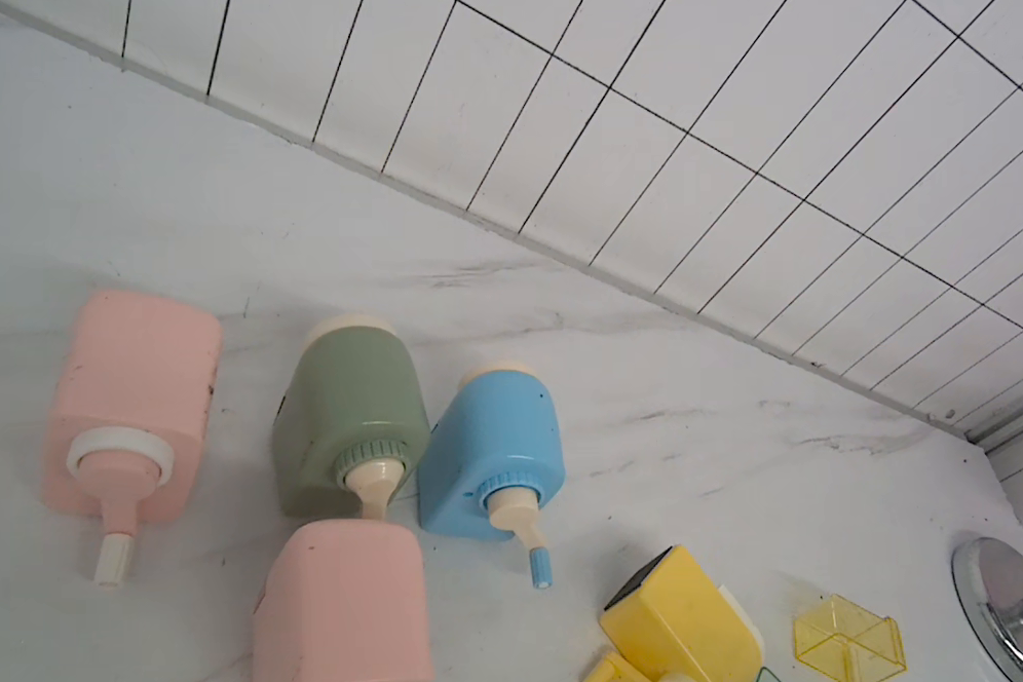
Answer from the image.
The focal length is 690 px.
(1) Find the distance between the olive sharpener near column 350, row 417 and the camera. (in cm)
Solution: approximately 30.6 centimetres
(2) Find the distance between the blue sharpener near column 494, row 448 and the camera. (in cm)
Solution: approximately 34.0 centimetres
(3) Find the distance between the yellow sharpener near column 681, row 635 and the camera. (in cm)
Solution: approximately 38.1 centimetres
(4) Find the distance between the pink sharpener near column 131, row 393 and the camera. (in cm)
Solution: approximately 26.2 centimetres
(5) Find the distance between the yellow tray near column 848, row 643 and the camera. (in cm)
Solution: approximately 46.6 centimetres
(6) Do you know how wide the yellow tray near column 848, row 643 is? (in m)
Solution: approximately 0.053 metres
